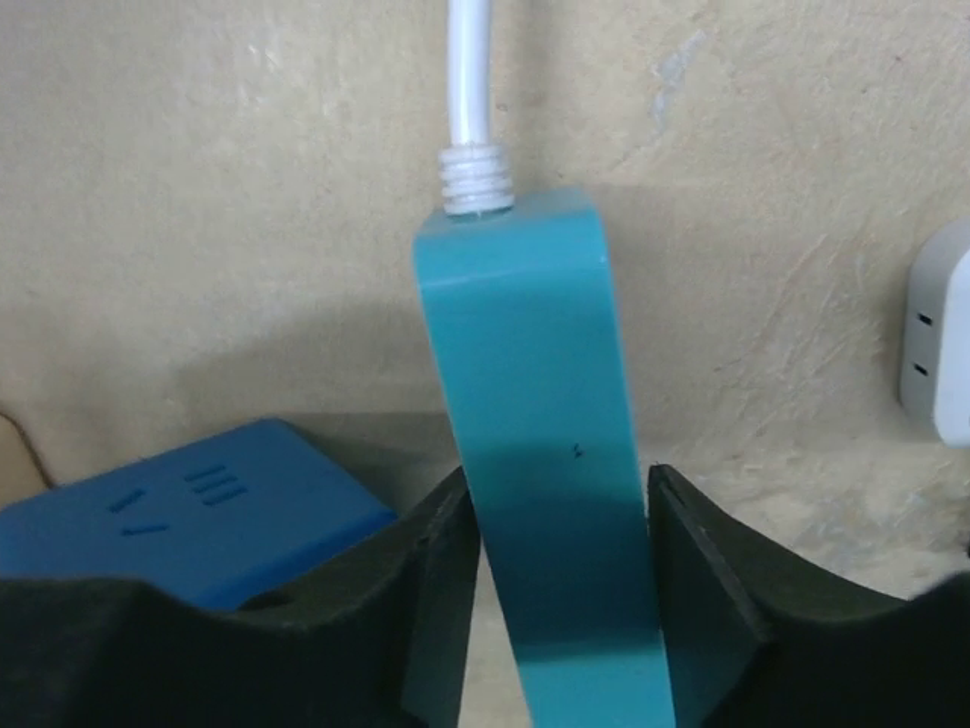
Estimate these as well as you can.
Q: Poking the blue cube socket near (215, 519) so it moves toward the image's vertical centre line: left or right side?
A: left
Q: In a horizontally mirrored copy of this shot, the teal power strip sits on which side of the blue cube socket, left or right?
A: left
